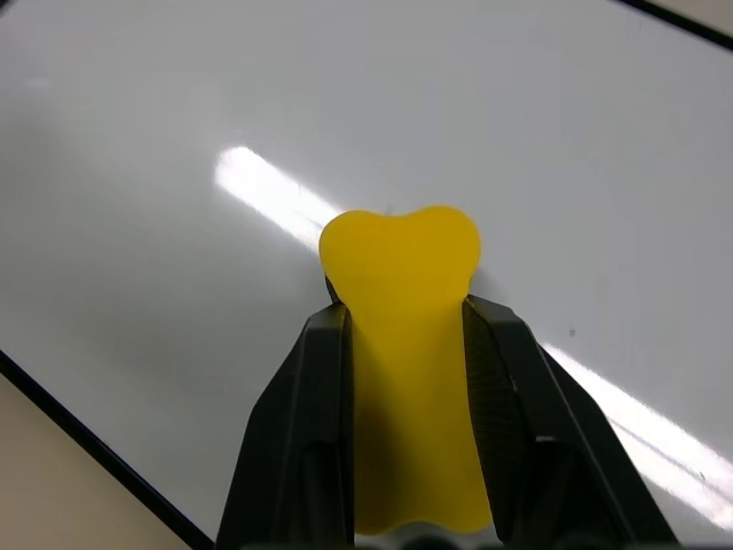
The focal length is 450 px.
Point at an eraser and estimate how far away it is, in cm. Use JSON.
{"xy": [400, 246], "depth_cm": 10.0}
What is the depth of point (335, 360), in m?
0.072
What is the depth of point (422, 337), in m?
0.094
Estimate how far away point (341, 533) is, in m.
0.068
